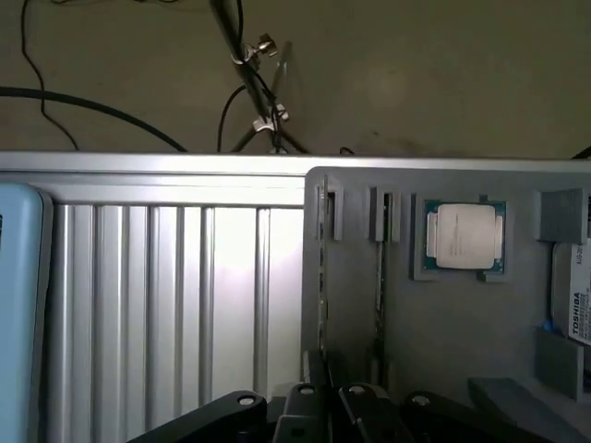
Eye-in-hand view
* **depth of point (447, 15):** 112.1 cm.
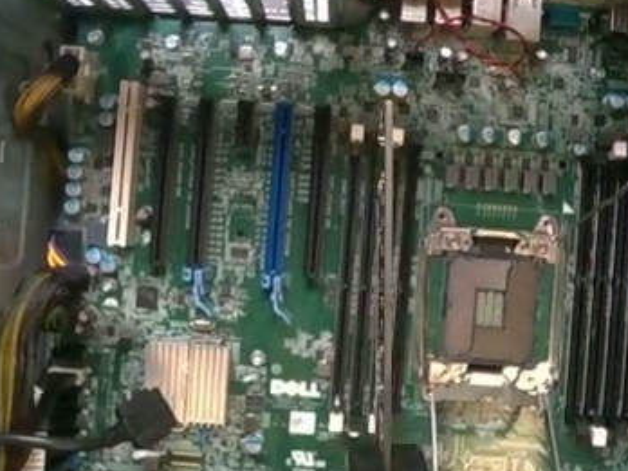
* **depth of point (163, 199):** 37.7 cm.
